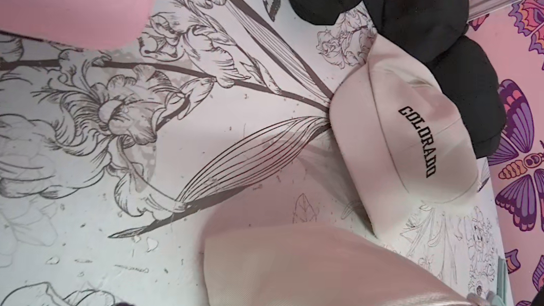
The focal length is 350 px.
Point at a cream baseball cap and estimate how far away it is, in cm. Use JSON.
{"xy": [402, 136], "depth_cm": 39.6}
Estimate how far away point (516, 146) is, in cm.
72.9
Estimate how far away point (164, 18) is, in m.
0.24
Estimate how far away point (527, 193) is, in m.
0.71
